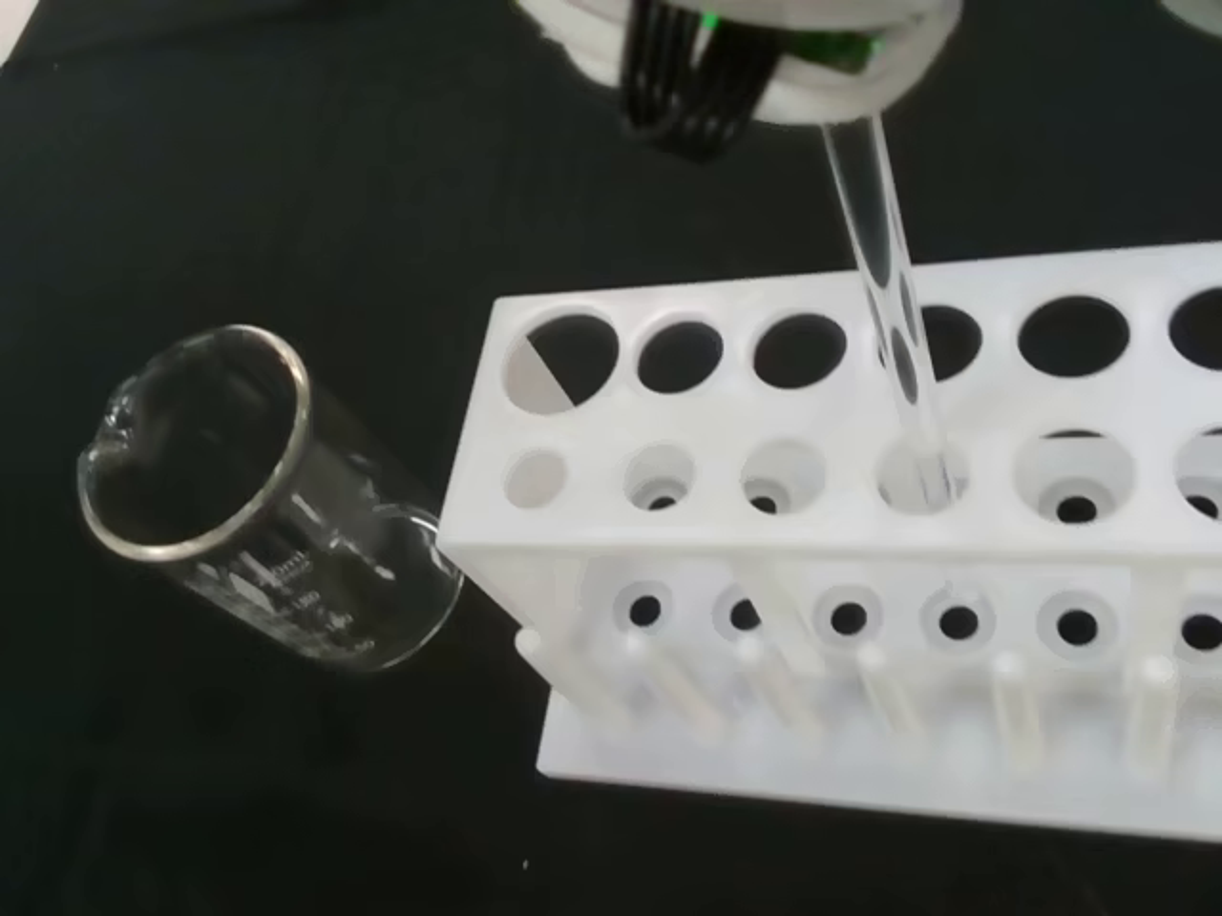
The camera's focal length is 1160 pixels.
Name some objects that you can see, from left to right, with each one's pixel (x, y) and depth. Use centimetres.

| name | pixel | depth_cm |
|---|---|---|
| glass beaker | [220, 466] | 34.5 |
| white test tube rack | [701, 520] | 25.1 |

